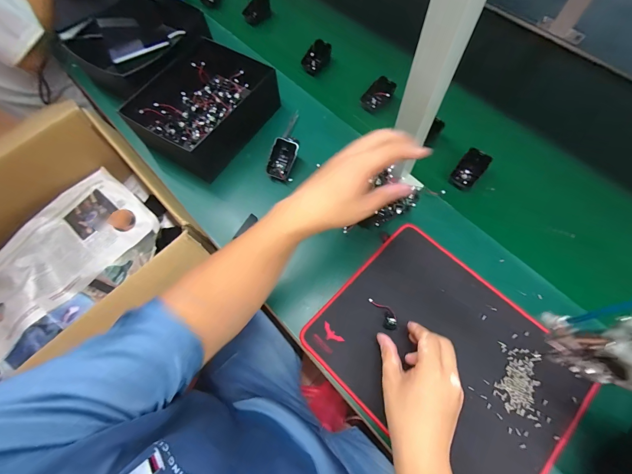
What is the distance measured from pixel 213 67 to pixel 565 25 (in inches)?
29.15

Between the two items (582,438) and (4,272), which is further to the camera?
(4,272)

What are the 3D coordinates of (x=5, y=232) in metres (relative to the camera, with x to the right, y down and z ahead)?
(-0.580, -0.009, 0.556)

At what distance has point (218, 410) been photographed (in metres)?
0.36

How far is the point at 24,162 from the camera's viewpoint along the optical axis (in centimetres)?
51.1

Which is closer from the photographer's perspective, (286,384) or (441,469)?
(441,469)

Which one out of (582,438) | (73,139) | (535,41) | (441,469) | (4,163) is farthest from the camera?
(535,41)

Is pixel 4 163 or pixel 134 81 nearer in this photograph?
pixel 4 163

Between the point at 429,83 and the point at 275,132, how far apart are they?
32.5 cm

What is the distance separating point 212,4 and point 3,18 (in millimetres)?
457

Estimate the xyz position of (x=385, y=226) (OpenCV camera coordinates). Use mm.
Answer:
(121, -18, 513)

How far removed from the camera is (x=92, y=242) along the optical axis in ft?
1.99

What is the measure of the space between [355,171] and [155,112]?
0.46 metres

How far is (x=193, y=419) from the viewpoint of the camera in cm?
30.6

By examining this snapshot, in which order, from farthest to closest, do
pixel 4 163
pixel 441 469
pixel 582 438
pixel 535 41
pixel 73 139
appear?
pixel 535 41 → pixel 73 139 → pixel 4 163 → pixel 582 438 → pixel 441 469

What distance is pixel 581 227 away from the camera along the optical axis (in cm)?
49.3

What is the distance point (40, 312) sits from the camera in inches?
21.16

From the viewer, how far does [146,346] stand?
11.60 inches

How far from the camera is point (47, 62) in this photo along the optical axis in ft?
2.13

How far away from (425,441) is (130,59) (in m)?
0.82

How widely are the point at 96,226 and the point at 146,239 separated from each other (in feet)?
0.34

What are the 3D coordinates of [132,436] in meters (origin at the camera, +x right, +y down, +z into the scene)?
(-0.140, 0.152, 0.226)

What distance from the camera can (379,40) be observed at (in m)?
0.84
